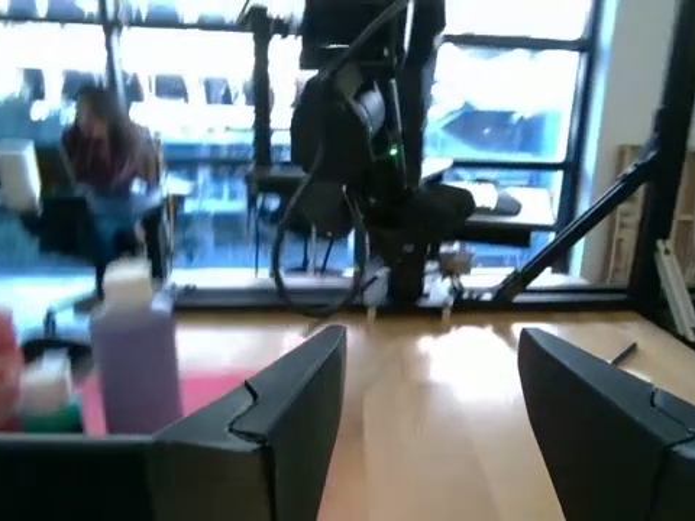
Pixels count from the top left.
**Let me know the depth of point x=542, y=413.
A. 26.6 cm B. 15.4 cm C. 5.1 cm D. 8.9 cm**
D. 8.9 cm

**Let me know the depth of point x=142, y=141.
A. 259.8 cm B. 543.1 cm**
A. 259.8 cm

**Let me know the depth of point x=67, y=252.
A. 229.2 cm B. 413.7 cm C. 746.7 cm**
A. 229.2 cm

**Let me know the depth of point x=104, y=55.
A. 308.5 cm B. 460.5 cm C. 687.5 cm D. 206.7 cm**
A. 308.5 cm

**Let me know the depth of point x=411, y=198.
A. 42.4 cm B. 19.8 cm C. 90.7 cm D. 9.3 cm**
A. 42.4 cm

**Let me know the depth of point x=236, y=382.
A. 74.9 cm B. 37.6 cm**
B. 37.6 cm

